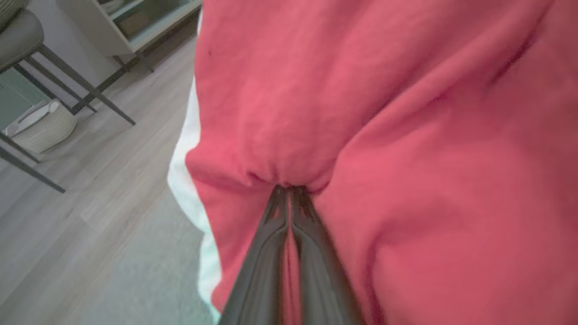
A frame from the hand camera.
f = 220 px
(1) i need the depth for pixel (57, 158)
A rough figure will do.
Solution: 112cm
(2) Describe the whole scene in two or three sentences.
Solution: A dark gripper holds a bunched-up piece of red cloth that fills most of the view, with a white edge along its left side. Behind it is a light wood-look floor with a greyish-green area nearer the camera. In the upper left are a seat with thin dark legs, a pale basket-like container and a light cabinet on legs.
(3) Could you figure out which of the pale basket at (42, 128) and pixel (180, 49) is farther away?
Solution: Pixel (180, 49)
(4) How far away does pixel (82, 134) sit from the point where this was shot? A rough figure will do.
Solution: 119cm
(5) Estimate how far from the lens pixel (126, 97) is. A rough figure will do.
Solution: 130cm
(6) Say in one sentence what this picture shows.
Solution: A dark two-fingered gripper is pinching a piece of red fabric with a white edge, with an indoor floor and some furniture in the background.
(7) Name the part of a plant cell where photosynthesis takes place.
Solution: Photosynthesis takes place in the chloroplasts.
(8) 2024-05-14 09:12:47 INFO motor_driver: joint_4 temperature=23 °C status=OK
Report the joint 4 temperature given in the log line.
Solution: 23 °C
